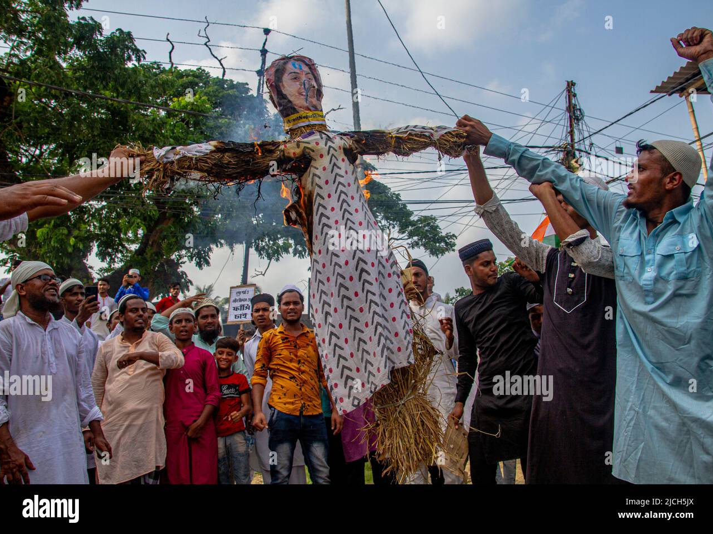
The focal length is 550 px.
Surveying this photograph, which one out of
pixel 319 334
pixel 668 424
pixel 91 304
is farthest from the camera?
pixel 91 304

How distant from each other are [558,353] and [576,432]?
1.42 ft

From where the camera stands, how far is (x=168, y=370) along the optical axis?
548 centimetres

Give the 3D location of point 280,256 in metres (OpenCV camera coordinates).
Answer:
(-3.16, -0.45, 22.84)

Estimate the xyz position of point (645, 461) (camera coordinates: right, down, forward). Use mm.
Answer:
(1272, 855, 2413)

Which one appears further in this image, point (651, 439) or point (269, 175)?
point (269, 175)

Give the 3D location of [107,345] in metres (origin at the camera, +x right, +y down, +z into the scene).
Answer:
(-2.41, 0.76, 5.31)

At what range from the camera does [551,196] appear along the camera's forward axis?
3.07 meters

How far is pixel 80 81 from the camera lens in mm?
12970

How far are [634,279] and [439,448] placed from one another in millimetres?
1904

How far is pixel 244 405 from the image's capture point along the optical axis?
5.73 metres

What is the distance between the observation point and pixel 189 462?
525 cm

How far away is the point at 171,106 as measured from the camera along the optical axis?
15.0 meters

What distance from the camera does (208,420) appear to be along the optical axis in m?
5.41

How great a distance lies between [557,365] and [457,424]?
1658 mm

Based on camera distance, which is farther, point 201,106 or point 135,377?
point 201,106

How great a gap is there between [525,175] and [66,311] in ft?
16.1

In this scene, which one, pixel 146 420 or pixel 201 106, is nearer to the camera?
pixel 146 420

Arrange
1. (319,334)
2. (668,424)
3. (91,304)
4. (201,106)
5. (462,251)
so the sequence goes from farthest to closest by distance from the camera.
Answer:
(201,106) → (91,304) → (462,251) → (319,334) → (668,424)

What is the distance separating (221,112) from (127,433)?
16431 mm

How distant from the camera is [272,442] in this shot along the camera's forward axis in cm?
496

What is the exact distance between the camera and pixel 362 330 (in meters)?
3.34

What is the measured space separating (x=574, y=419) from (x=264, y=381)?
308cm
